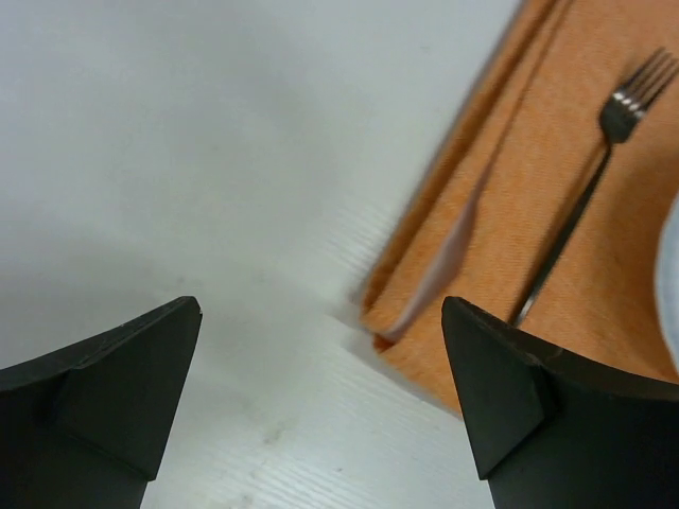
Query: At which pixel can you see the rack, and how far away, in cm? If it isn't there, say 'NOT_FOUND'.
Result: NOT_FOUND
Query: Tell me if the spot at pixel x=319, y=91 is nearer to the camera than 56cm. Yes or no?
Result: Yes.
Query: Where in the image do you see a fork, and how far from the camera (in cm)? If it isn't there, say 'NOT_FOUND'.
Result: x=594, y=180, 25.5cm
